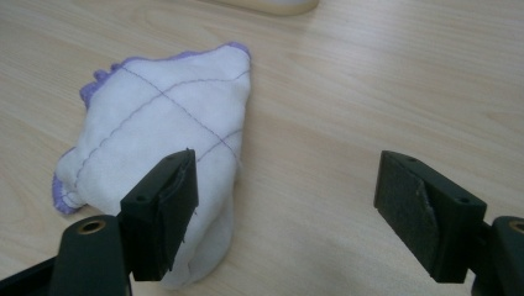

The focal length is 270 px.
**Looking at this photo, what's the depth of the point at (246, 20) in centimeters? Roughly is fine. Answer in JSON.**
{"result_cm": 25}

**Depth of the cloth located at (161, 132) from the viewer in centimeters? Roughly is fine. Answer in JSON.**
{"result_cm": 14}

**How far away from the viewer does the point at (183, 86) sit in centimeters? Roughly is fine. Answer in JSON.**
{"result_cm": 15}

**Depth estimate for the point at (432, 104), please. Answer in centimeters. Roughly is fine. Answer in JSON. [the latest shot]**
{"result_cm": 18}

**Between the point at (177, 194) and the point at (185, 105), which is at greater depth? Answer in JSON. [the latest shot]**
{"result": "point at (185, 105)"}

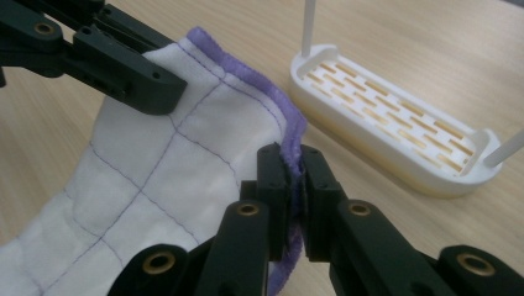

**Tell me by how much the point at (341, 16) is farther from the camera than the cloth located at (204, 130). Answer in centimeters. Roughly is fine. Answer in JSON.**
{"result_cm": 19}

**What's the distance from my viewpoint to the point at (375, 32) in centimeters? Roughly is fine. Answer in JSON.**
{"result_cm": 29}

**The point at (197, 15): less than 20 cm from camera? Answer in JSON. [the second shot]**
{"result": false}

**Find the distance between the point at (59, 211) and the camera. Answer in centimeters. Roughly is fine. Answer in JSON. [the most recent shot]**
{"result_cm": 18}

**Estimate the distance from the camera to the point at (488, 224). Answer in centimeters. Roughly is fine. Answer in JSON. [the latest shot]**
{"result_cm": 18}

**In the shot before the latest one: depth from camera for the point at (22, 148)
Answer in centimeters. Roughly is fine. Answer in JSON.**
{"result_cm": 18}

